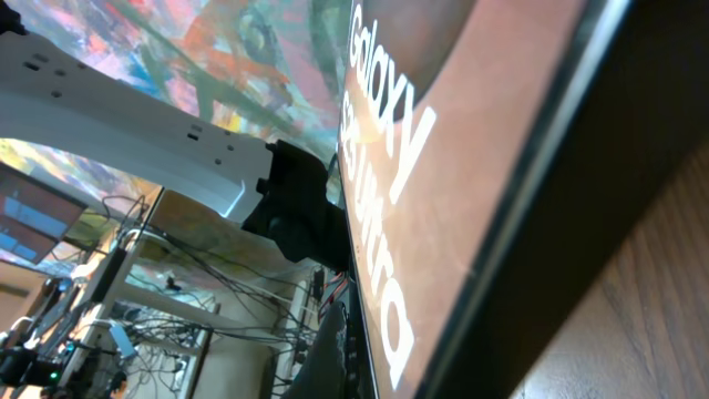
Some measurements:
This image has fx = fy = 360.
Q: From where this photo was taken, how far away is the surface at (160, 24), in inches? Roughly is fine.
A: around 33 in
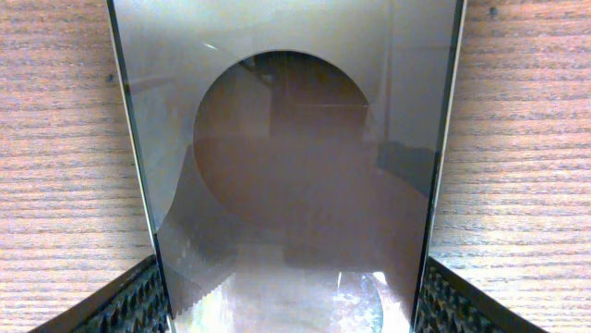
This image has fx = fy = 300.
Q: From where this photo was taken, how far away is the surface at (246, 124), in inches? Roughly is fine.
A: around 3 in
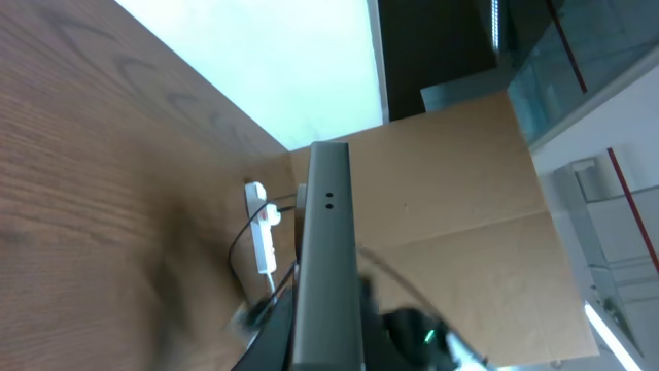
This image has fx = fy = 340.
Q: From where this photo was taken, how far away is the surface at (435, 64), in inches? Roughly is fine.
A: around 38 in
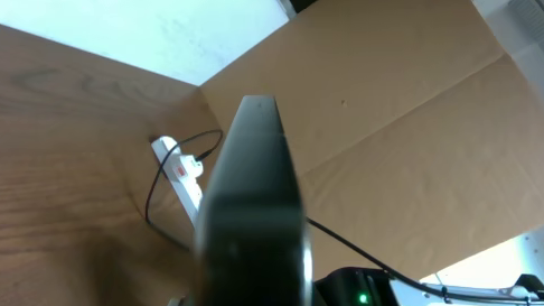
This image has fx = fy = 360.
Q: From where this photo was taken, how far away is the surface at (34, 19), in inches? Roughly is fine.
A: around 22 in
